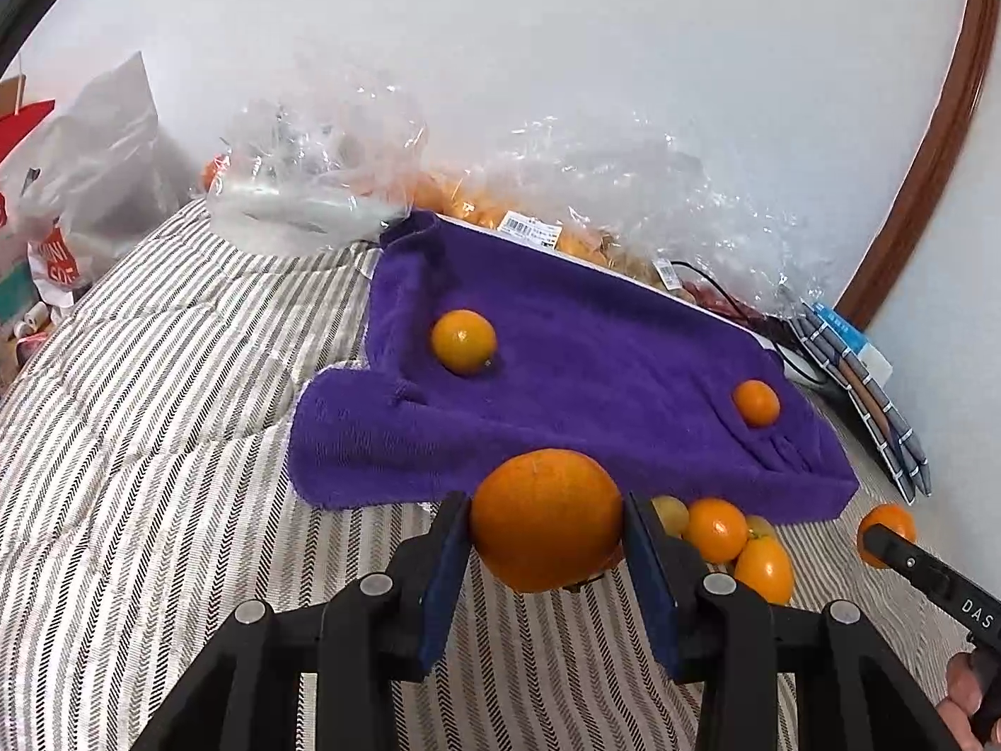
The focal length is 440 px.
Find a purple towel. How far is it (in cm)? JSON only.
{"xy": [610, 370], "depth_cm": 29.8}
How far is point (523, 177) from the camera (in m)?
0.420
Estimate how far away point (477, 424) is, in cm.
16.2
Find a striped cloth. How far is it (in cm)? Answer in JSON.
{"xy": [508, 728], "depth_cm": 10.9}
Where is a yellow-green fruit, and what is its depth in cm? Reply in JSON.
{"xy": [673, 511], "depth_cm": 19.3}
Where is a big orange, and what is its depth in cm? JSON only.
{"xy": [547, 514], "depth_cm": 10.3}
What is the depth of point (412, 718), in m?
0.101
